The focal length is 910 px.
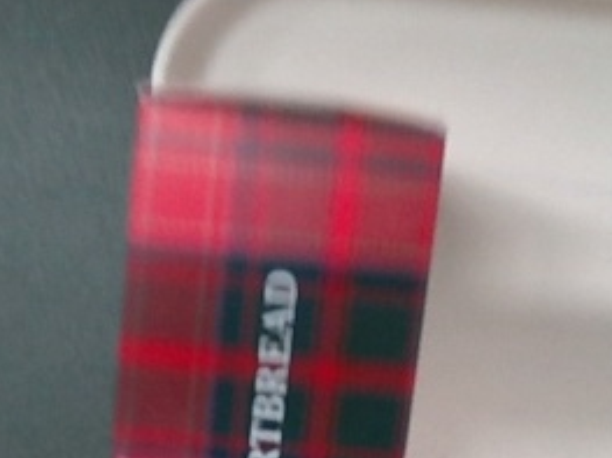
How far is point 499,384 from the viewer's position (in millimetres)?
222

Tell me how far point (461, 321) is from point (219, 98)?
12.7 cm

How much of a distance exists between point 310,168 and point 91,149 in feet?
0.41

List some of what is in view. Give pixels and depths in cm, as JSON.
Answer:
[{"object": "red cookie box", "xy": [280, 449], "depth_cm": 11.0}]

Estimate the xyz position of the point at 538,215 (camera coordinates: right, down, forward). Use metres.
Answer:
(0.058, -0.003, 0.222)

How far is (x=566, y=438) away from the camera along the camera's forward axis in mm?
222

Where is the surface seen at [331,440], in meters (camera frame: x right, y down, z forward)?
(0.003, 0.027, 0.111)

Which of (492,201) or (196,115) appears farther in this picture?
(492,201)

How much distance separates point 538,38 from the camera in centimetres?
22.1

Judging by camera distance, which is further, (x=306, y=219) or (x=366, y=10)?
(x=366, y=10)

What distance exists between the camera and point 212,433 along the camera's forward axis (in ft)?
0.36

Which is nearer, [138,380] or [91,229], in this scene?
[138,380]

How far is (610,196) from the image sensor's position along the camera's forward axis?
22.2 cm

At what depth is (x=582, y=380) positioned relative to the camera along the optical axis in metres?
0.22

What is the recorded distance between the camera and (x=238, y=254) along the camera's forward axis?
11.0 cm

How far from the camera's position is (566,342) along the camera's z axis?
0.727 ft

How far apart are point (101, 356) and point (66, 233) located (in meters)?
0.03
